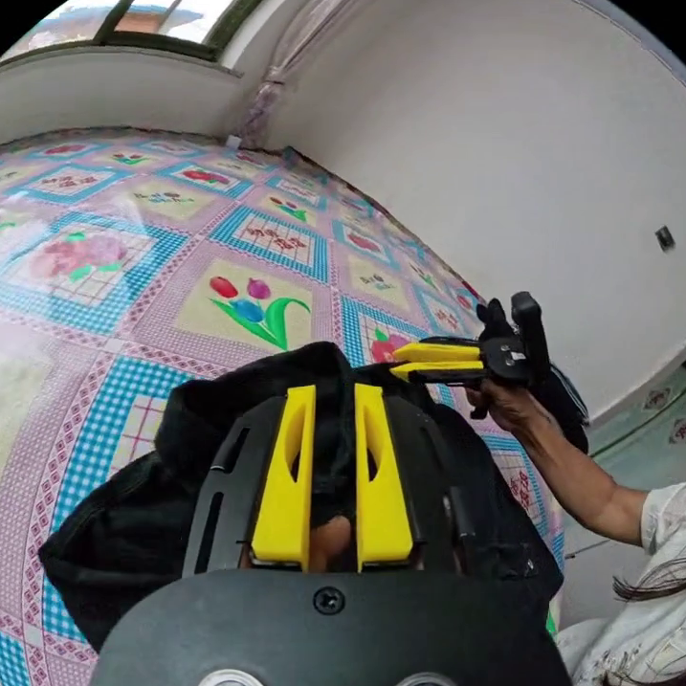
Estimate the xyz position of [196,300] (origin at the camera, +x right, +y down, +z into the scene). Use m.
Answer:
(-0.227, -0.073, 0.389)

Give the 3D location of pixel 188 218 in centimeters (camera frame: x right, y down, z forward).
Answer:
(-34.0, -29.5, 53.0)

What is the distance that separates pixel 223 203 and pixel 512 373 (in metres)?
0.778

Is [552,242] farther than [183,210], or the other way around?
[552,242]

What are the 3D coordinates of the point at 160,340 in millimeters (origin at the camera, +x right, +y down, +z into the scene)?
(-239, -13, 309)

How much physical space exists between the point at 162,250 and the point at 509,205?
1.427 metres

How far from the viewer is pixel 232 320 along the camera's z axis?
0.405 metres

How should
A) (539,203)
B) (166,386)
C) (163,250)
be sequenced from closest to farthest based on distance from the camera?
(166,386) → (163,250) → (539,203)

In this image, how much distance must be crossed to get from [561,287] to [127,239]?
5.327ft

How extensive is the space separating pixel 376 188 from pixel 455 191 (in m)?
0.447

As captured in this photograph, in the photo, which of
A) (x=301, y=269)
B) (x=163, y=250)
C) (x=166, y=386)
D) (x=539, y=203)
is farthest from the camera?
(x=539, y=203)

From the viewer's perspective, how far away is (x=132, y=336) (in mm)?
288

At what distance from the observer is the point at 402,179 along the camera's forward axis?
135.7 centimetres

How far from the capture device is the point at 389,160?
1.349 m

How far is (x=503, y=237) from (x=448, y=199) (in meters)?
0.340

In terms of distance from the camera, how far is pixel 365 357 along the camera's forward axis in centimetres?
52.9

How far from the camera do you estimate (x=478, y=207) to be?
1205 mm

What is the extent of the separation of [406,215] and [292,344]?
1.291 meters

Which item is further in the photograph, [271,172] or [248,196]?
[271,172]

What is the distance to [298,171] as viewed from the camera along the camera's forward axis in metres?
1.391

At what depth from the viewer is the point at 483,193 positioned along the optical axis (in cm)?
116.7

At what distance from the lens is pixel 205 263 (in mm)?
460

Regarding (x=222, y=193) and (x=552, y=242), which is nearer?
(x=222, y=193)
